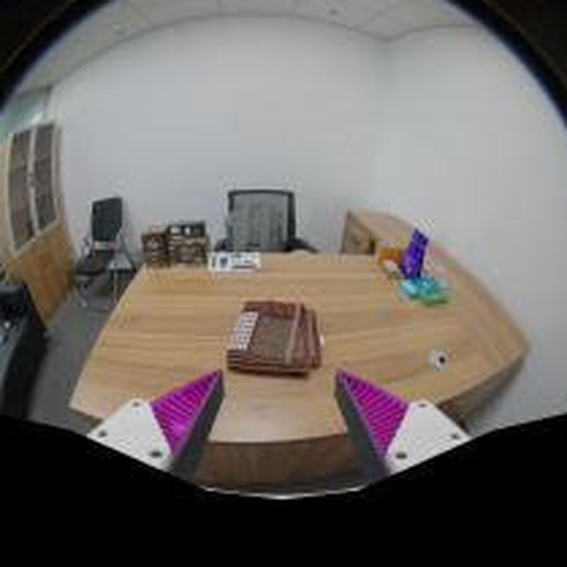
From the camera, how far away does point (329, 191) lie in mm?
1954

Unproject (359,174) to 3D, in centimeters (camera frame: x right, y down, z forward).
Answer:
(68.4, -97.6, 190.3)

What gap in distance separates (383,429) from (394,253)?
3.276 ft

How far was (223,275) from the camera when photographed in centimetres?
79.9

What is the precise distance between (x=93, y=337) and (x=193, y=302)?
144.1 cm

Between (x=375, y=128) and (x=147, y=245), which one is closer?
(x=147, y=245)

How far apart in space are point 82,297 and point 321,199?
250.2 cm

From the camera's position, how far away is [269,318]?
0.564 m

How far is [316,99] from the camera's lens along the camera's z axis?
4.889 feet

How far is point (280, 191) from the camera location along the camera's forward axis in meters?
1.437

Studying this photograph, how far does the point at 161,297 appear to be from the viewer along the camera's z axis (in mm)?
670

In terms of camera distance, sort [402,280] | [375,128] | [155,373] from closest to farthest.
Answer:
[155,373]
[402,280]
[375,128]

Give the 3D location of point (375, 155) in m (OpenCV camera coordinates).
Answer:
(0.841, -1.162, 1.821)

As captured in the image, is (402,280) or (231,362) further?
(402,280)

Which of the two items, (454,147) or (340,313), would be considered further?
(454,147)

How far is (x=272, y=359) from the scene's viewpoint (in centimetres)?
48.0

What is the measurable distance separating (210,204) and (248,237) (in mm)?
831

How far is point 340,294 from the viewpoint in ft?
2.475

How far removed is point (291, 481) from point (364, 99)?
2.683 m

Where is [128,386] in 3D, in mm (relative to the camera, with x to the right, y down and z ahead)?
(-337, 225, 398)

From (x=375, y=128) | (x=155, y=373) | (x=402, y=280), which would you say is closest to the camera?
(x=155, y=373)

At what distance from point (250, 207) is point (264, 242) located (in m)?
0.230

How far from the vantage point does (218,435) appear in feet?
1.157
